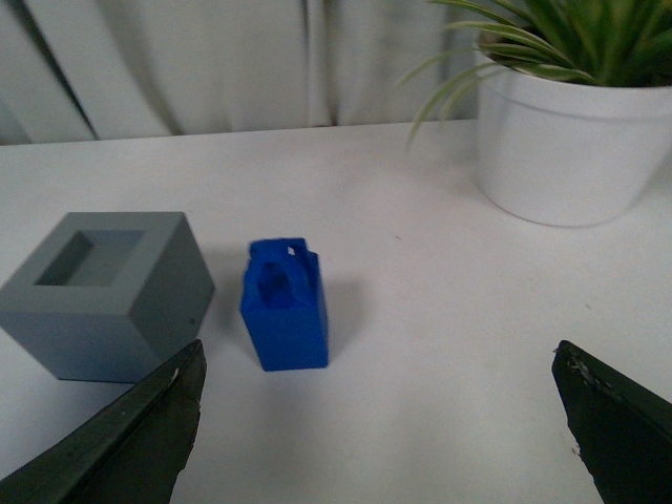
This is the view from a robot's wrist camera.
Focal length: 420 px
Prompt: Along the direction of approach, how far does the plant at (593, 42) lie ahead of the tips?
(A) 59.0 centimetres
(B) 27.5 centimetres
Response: B

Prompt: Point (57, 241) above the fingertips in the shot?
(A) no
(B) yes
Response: B

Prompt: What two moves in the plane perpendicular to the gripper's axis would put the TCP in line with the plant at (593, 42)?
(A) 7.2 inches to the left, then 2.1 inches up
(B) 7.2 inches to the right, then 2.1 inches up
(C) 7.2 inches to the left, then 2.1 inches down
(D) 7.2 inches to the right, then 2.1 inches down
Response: B

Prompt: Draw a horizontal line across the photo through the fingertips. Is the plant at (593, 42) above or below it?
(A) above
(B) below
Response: A

